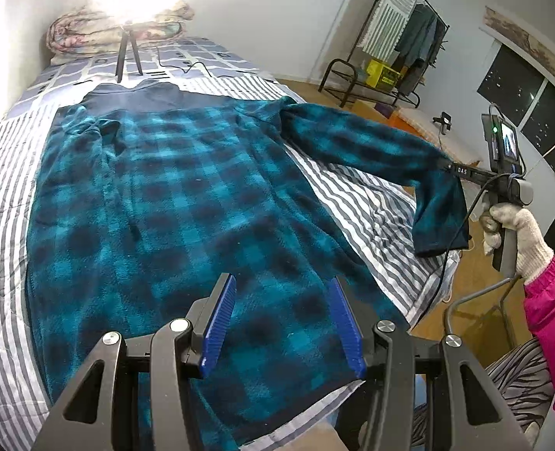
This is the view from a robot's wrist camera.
From the camera's viewpoint, the farther of the plaid robe at pixel (172, 207) and the sleeve at pixel (362, 149) is the sleeve.
The range from the camera to the surface at (334, 117) is forty-two centimetres.
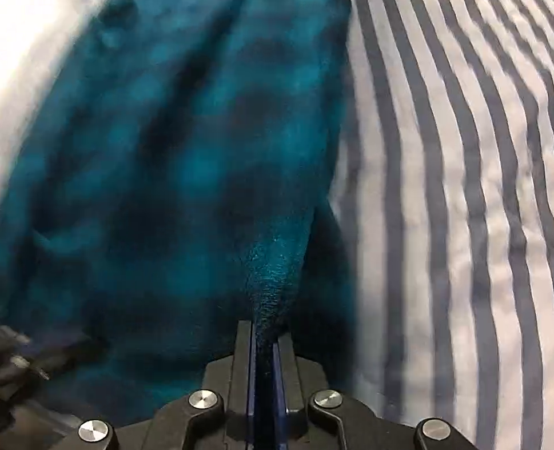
From the camera's viewpoint, the farther of the plaid garment at pixel (185, 160) and the surface at (470, 383) is the plaid garment at pixel (185, 160).
The range from the camera to the surface at (459, 66) is seventeen centimetres.
